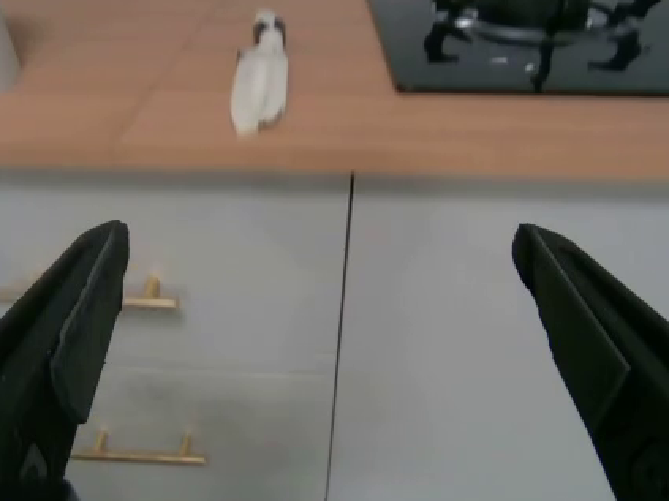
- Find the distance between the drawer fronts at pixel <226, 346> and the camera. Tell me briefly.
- Somewhere near 493 mm.
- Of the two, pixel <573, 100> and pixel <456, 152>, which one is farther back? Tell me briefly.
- Farther: pixel <573, 100>
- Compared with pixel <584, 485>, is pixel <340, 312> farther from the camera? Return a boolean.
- False
